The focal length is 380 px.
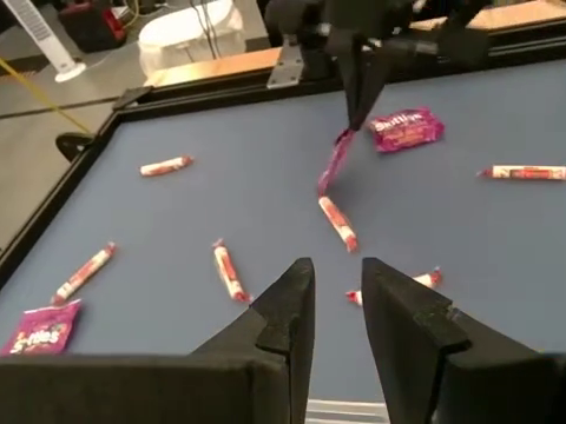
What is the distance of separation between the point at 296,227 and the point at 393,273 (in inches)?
12.19

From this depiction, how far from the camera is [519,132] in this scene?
15.69 inches

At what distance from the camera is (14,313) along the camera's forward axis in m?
0.442

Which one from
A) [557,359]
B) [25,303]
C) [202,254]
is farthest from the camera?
[25,303]

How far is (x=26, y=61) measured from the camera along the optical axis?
13.214 feet

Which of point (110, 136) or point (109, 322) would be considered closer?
point (109, 322)

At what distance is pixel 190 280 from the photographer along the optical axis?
15.64 inches

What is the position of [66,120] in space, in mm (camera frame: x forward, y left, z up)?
(2931, 1614, 684)

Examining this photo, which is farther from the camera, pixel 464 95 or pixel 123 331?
pixel 464 95

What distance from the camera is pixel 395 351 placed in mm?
79

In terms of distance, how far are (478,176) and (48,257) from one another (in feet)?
1.686

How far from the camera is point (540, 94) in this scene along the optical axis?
0.426 m

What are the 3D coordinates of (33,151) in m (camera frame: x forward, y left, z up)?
(2.745, 1.739, 0.424)

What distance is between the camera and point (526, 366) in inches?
1.53

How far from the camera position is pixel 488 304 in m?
0.290

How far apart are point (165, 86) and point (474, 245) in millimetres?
583

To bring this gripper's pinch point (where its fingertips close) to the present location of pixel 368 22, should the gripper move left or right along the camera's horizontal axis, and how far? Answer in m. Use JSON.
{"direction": "right", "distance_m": 0.053}

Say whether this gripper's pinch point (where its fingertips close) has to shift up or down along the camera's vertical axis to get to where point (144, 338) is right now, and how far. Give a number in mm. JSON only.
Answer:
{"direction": "down", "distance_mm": 100}

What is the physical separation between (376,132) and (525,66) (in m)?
0.217

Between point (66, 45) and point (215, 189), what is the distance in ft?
13.693

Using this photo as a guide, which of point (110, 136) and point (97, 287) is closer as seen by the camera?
point (97, 287)

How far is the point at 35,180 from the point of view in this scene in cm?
244.4

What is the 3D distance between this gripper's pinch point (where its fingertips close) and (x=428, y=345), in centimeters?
4.7

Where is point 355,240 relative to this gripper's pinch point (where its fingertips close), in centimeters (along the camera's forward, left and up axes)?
(25.4, -5.4, -0.8)

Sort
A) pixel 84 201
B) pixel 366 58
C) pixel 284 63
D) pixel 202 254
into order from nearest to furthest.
pixel 366 58, pixel 202 254, pixel 84 201, pixel 284 63

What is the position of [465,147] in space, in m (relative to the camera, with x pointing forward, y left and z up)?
(0.406, -0.199, 0.070)

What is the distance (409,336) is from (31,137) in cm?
345.6
